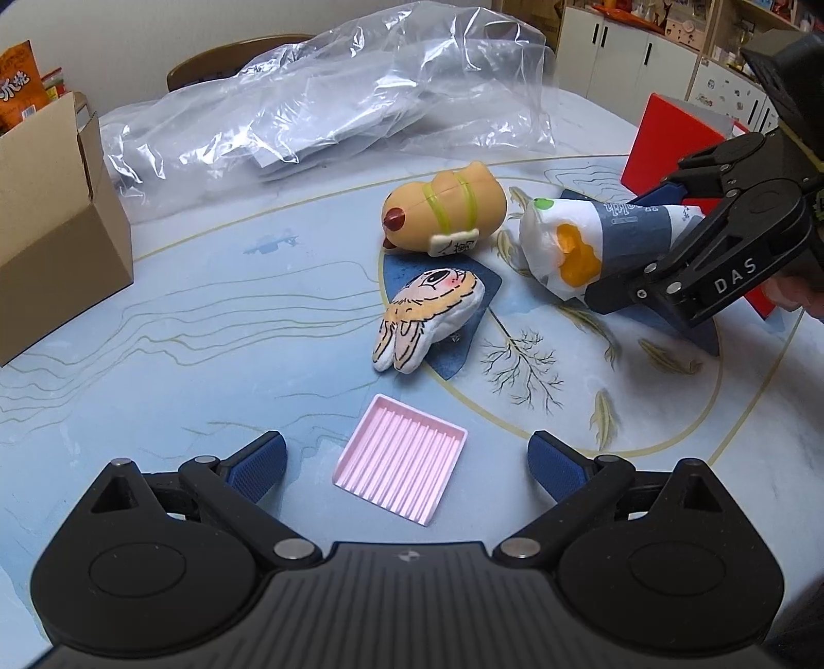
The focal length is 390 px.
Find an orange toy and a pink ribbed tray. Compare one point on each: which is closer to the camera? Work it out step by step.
Orange toy: at (443, 211), depth ≈ 20.4 cm
Pink ribbed tray: at (402, 458), depth ≈ 15.2 cm
Depths: 15.2 < 20.4
Answer: pink ribbed tray
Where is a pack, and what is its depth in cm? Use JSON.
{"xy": [582, 242], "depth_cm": 17.7}
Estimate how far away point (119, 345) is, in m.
0.182
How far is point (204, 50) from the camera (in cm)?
70.4
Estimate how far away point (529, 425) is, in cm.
16.8
